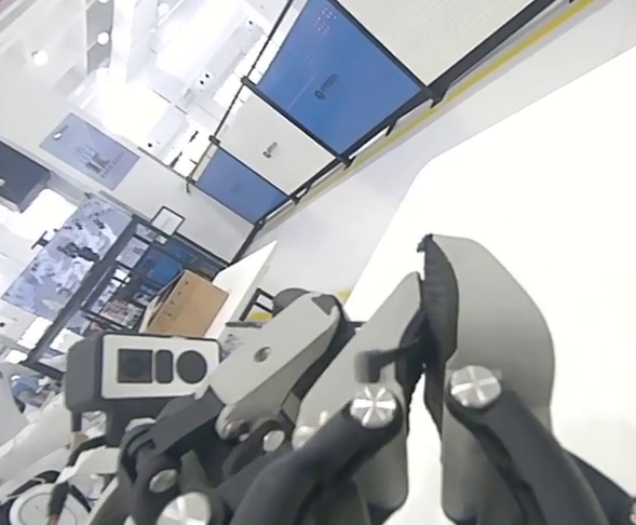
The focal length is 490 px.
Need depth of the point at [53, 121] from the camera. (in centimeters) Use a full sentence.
Relative to the camera, the point at [53, 121] sits at a depth of 464 cm.
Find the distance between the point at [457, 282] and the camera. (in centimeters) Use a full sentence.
From the viewpoint of this photo, the point at [457, 282] is 10 cm away.
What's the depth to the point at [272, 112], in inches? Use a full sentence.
The point at [272, 112] appears at a camera distance of 156 in.
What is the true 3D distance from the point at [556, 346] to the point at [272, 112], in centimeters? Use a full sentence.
From the point at [556, 346] to the point at [272, 112] it is 390 cm.
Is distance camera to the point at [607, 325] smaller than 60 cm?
yes
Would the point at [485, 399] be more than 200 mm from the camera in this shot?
no
